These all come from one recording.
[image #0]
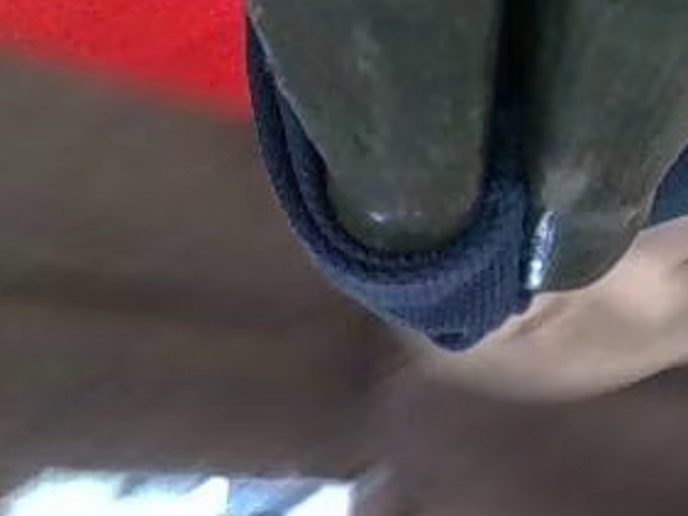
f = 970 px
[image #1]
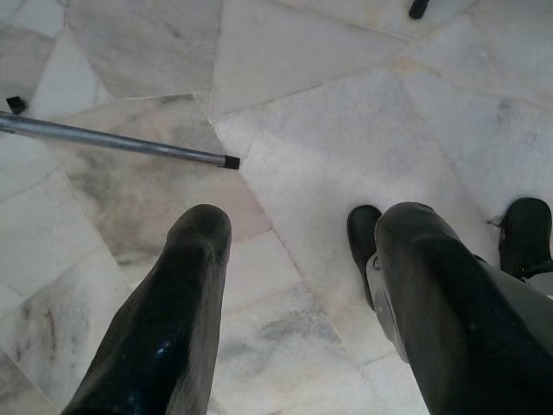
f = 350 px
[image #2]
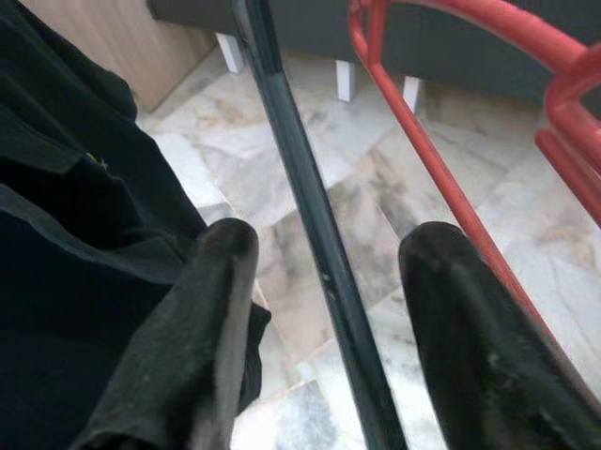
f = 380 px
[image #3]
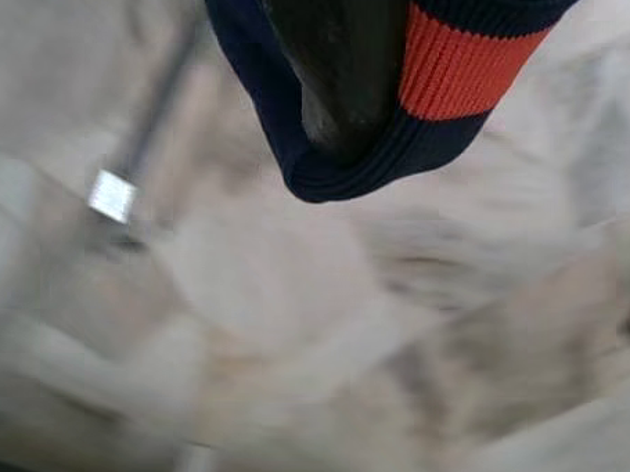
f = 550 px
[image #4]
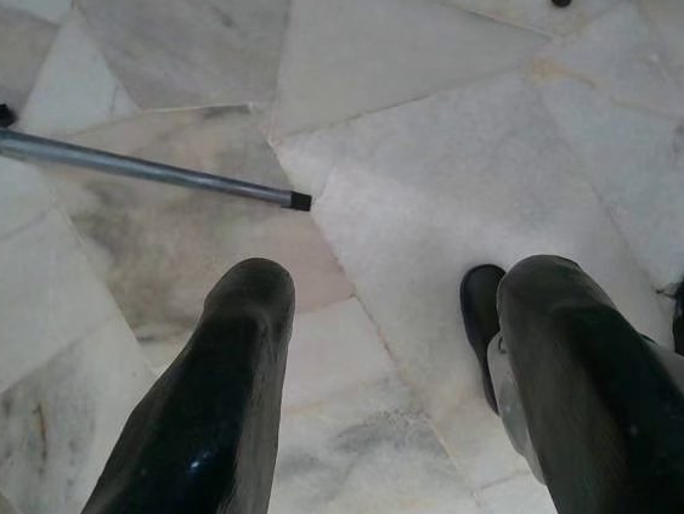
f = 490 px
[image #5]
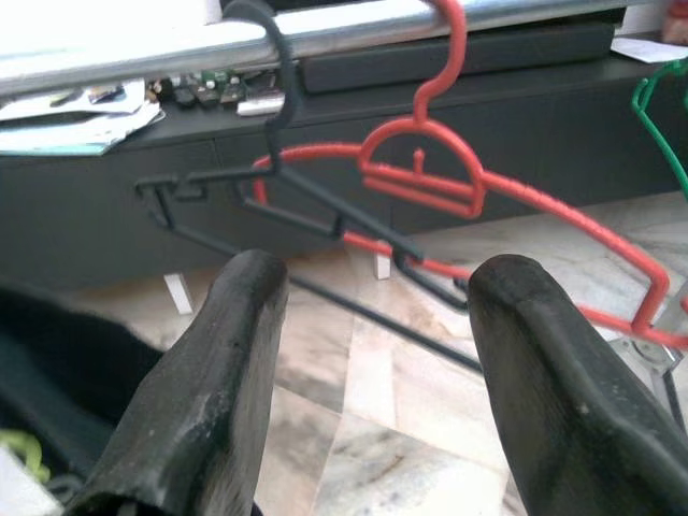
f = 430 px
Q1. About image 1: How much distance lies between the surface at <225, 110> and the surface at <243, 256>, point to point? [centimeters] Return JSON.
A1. {"value_cm": 26.1}

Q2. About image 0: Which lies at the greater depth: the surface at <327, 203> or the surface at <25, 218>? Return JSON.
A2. {"value": "surface at <25, 218>"}

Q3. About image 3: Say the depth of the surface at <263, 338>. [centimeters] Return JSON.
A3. {"value_cm": 90.5}

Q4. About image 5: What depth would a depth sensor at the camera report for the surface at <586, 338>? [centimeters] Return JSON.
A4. {"value_cm": 6.8}

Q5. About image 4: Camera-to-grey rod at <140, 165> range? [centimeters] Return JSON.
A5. {"value_cm": 64.1}

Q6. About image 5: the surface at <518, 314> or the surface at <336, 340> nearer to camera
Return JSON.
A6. {"value": "surface at <518, 314>"}

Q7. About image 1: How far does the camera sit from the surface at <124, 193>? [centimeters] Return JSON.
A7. {"value_cm": 63.3}

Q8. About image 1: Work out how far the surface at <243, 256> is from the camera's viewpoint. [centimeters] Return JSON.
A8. {"value_cm": 62.1}

